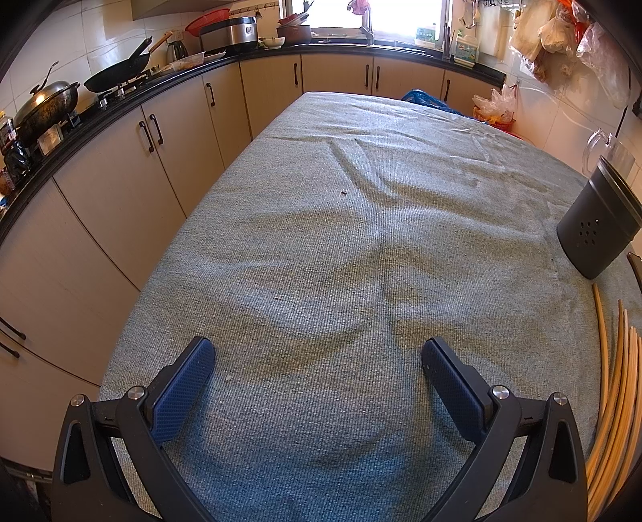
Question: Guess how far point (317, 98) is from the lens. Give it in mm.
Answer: Roughly 342 mm.

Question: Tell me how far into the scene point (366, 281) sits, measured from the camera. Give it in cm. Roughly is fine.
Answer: Roughly 13 cm from the viewpoint.

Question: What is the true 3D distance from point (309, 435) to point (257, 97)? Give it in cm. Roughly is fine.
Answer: ~151 cm

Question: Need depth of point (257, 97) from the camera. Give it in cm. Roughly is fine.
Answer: 113 cm or so.

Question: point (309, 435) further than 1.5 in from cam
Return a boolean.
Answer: True

